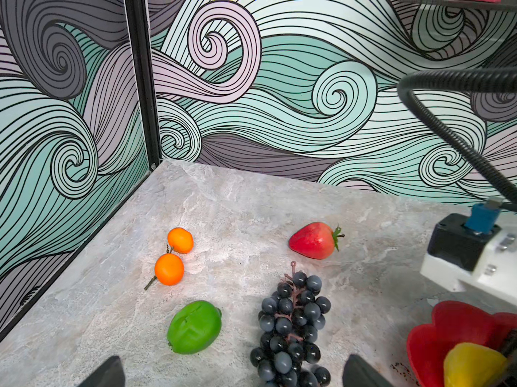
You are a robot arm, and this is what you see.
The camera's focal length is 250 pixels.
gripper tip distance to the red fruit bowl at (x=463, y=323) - 35.2 centimetres.
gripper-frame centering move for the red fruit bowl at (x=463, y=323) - Right by 28.0 centimetres / down by 15.0 centimetres.
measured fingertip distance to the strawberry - 33.2 centimetres.
